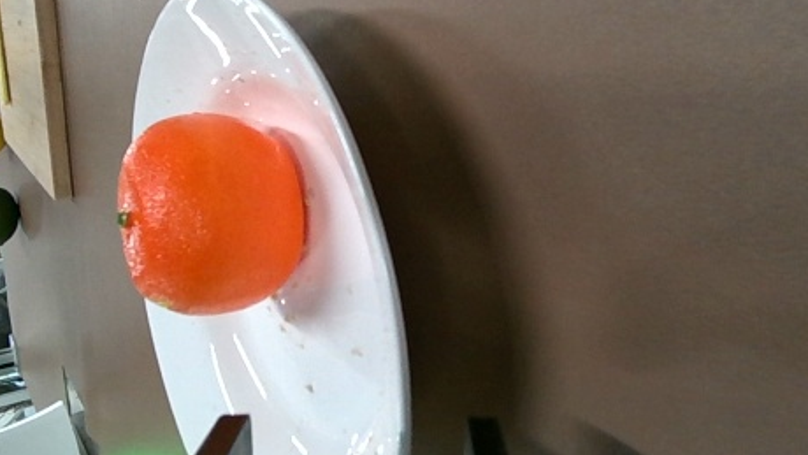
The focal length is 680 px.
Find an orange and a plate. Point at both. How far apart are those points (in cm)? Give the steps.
Orange: at (213, 213), depth ≈ 22.0 cm
Plate: at (299, 433), depth ≈ 27.8 cm
Difference across the image ≈ 9.2 cm
Depth difference = 27.8 - 22.0 = 5.8 cm
Distance = sqrt(difference across the image^2 + depth difference^2) = sqrt(9.2^2 + 5.8^2) = 10.9 cm
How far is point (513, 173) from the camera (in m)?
0.17
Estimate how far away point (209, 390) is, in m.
0.32
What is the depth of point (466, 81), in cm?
18.3
